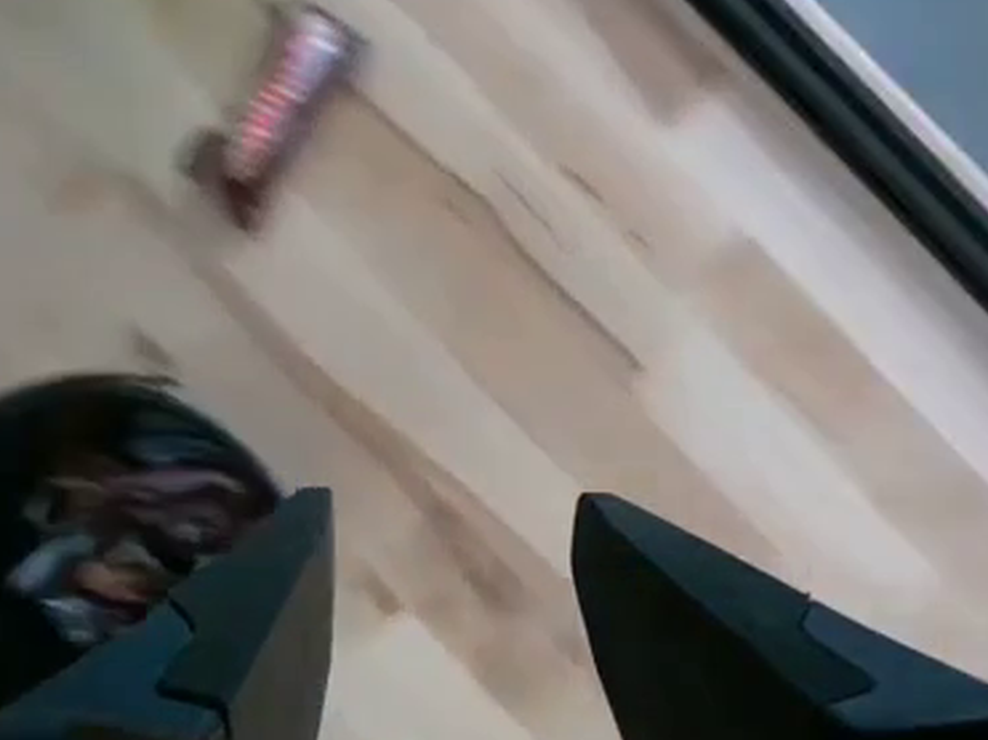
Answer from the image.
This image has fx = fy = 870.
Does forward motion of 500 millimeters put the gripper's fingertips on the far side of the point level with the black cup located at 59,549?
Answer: Yes
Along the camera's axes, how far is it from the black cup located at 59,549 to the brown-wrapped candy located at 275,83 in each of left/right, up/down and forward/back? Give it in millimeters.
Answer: 84 right, 189 up and 11 forward
